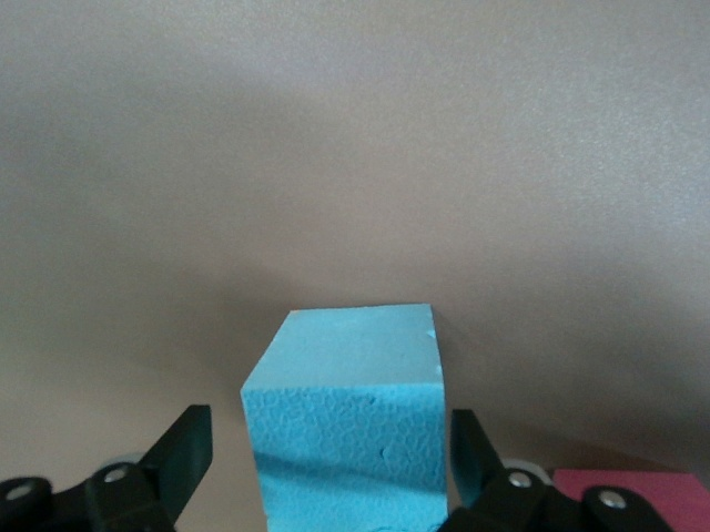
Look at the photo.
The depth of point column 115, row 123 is 16.3 cm.
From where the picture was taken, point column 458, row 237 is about 16.6 cm away.
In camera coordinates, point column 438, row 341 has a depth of 18.0 cm.
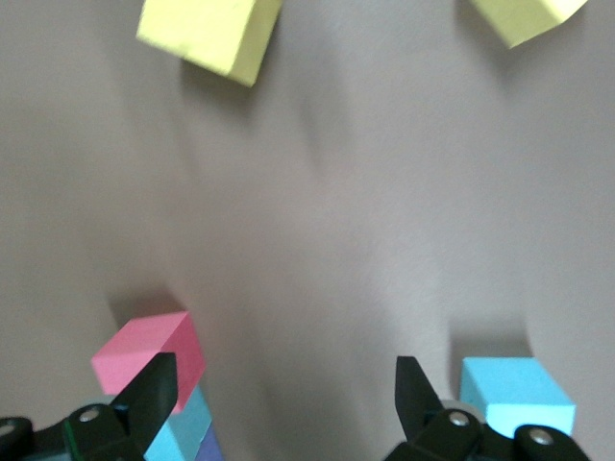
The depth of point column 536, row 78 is 26.0 cm.
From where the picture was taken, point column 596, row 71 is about 25.6 cm away.
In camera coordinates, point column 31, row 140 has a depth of 30.3 cm.
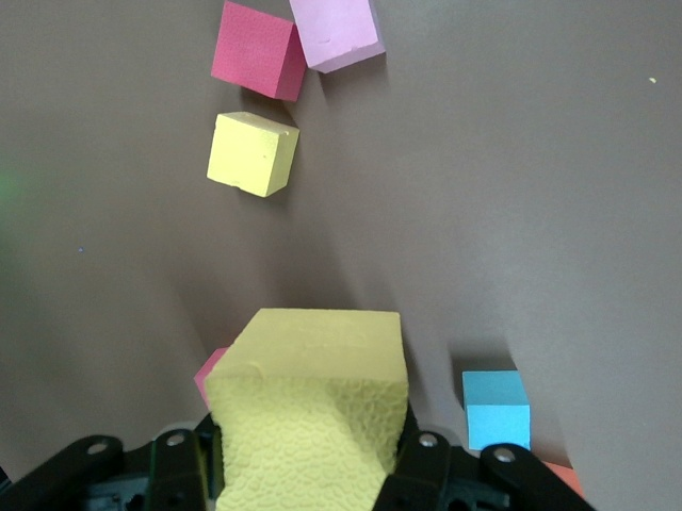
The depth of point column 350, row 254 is 44.7 cm.
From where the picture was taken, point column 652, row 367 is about 42.7 cm away.
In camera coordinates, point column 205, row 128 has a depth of 42.8 cm.
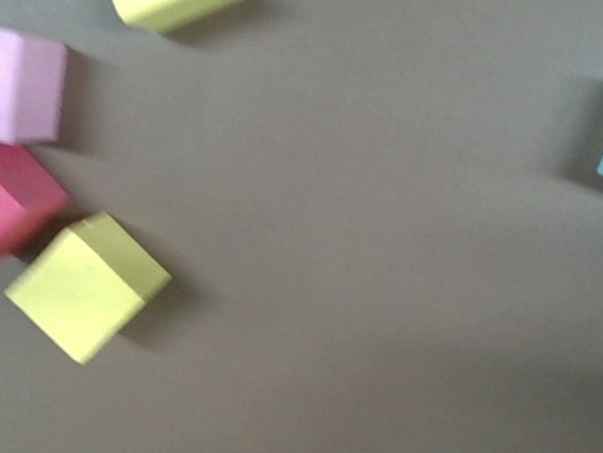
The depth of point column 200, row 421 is 46.1 cm.
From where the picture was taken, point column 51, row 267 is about 38.2 cm away.
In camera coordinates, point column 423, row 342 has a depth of 44.1 cm.
